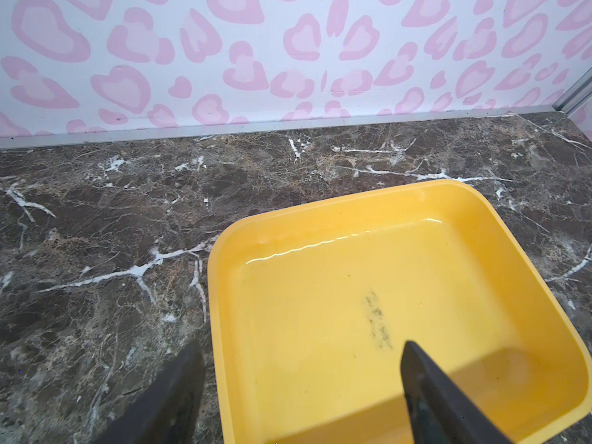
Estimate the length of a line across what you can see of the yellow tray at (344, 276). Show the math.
True span ≈ 36.5 cm
Opposite edges: (212, 330), (560, 306)
Span in pixels = √((560 - 212)² + (330 - 306)²) = 349 px
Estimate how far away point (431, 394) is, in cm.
7.4
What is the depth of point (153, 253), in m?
0.336
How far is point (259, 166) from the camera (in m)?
0.422
